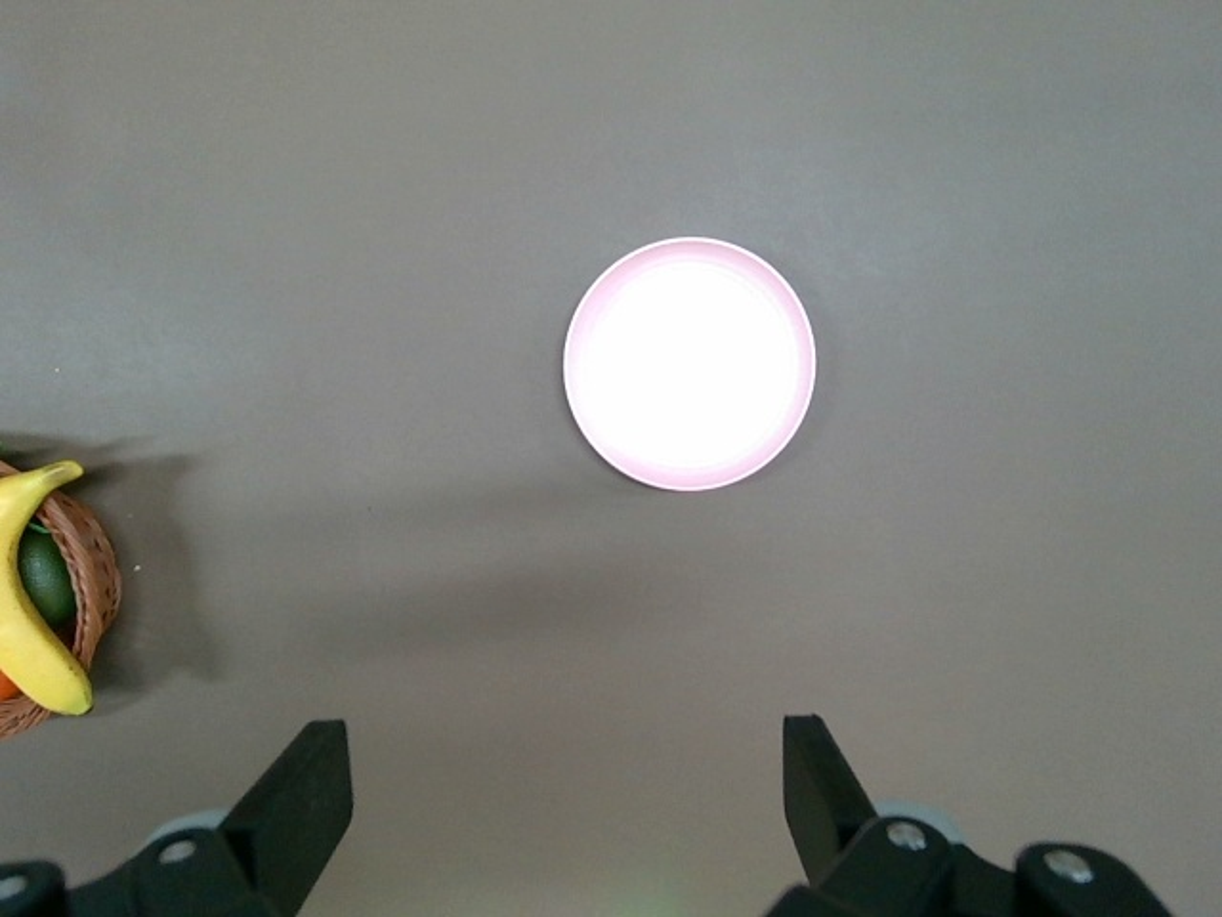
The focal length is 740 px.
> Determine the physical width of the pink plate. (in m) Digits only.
0.20
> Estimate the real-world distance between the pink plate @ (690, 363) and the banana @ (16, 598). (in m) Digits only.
0.53
